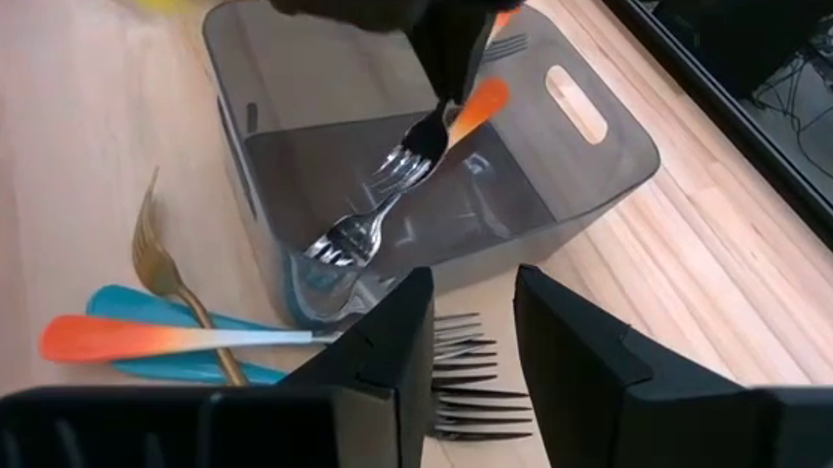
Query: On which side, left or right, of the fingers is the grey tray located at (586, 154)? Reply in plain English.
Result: To reach the grey tray located at (586, 154), the hand has to go right.
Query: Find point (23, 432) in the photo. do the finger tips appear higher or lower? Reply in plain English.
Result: The finger tips are higher in the photo.
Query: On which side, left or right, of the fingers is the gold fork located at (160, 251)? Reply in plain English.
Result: To reach the gold fork located at (160, 251), the hand has to go left.
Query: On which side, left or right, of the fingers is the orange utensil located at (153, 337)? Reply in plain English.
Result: To reach the orange utensil located at (153, 337), the hand has to go left.
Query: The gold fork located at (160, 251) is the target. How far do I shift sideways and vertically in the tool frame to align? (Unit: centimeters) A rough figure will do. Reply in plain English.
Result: The in-plane displacement from the gripper axis to the gold fork located at (160, 251) amounts to 12 cm left and 3 cm down.
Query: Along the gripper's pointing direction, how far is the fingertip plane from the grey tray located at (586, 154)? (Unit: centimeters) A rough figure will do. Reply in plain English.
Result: Along the tool axis, the grey tray located at (586, 154) sits beyond the tool tip by 18 cm.
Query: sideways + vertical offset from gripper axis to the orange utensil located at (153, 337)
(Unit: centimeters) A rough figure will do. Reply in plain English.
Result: The sideways and vertical offset from the gripper's axis to the orange utensil located at (153, 337) is 12 cm left and 6 cm down.
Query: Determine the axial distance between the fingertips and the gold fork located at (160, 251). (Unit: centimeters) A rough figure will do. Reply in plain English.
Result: In the pointing direction, the distance still to close between the jaws and the gold fork located at (160, 251) is 8 cm.
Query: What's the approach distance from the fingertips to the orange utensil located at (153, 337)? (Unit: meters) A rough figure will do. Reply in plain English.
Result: In the gripper's forward direction, the gap from the tips to the orange utensil located at (153, 337) measures 0.06 m.
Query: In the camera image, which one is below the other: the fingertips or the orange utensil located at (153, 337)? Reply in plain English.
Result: In the camera image, the orange utensil located at (153, 337) is below the fingertips.
